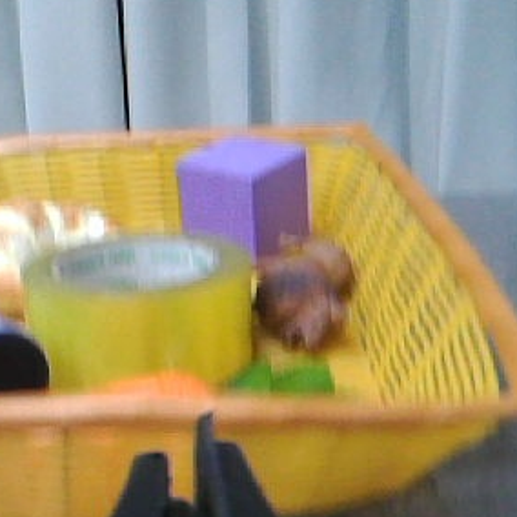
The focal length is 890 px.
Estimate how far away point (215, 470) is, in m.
0.104
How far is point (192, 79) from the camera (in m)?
0.760
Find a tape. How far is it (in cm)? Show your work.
Position in the image: (124, 306)
Edge pixels: (25, 315), (249, 306)
Size in pixels = √((249 − 25)² + (315 − 306)²) = 224 px
True size ≈ 10.3 cm
Depth = focal length × true size ÷ size in pixels = 890 × 10.3 ÷ 224 = 40.9 cm
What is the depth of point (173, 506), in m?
0.096
